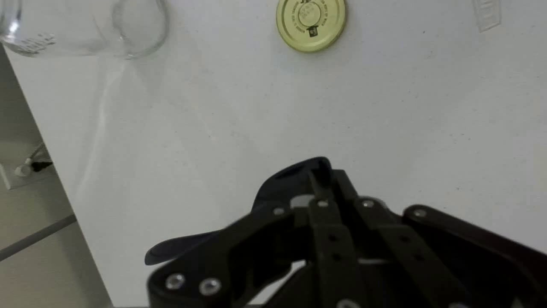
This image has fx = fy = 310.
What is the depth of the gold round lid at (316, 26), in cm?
30.5
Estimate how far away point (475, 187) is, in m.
0.32
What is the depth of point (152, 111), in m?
0.40
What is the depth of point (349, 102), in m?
0.33
